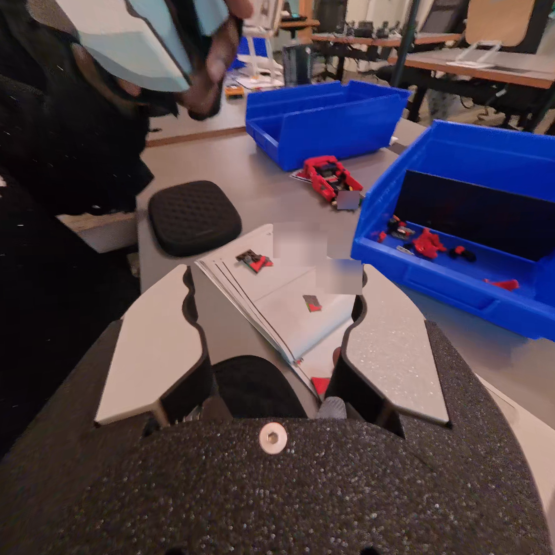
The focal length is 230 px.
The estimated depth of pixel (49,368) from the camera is 7.2 in.
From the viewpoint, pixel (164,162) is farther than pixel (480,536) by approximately 19.4 in.
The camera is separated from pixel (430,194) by 12.6 in.
